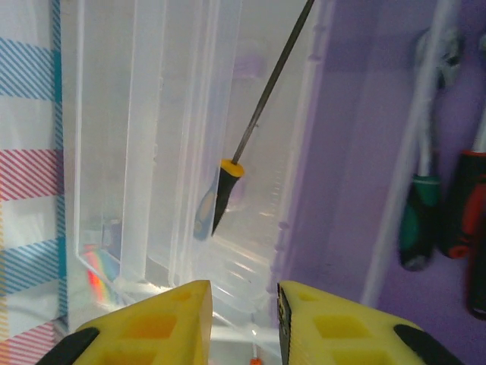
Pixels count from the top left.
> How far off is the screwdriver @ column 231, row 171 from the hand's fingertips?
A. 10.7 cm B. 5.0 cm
A
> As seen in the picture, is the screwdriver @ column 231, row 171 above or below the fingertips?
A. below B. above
B
